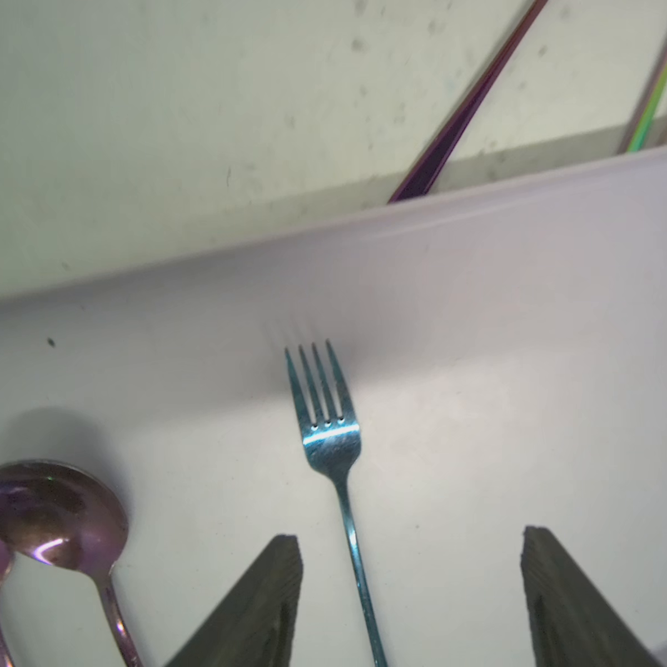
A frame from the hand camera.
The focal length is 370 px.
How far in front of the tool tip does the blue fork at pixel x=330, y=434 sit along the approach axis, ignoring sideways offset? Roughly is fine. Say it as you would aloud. Fifty-seven millimetres
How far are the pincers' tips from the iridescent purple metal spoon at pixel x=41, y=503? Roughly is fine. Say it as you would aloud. One hundred twenty millimetres
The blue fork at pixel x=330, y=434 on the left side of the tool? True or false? True
